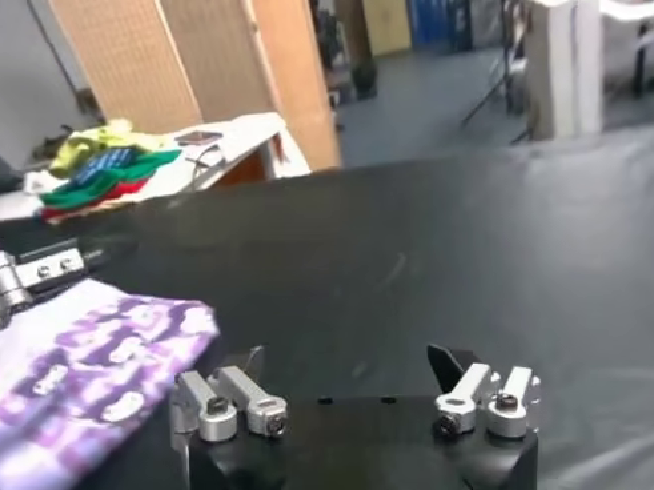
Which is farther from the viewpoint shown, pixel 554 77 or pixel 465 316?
pixel 554 77

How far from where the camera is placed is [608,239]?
36.4 centimetres

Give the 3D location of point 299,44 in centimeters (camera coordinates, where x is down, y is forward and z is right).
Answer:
(-110.5, 242.9, -15.5)

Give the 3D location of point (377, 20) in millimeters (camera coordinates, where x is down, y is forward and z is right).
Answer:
(-3701, 7263, 833)

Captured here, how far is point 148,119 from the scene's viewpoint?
2393 millimetres

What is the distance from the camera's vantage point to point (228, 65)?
2242 mm

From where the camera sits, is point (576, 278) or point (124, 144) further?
point (124, 144)

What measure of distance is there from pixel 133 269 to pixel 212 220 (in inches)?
5.28

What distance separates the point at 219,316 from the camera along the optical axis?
1.405 ft

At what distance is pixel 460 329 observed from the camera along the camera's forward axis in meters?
0.322

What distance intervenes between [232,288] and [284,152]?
3.102 ft

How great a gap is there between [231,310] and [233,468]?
1.012ft

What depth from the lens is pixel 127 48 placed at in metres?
2.233

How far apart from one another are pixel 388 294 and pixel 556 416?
0.549 ft

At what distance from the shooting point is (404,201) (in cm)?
53.1

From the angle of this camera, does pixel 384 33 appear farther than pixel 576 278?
Yes

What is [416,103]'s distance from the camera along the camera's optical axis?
4.137m

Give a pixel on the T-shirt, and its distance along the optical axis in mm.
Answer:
(44, 373), 354 mm
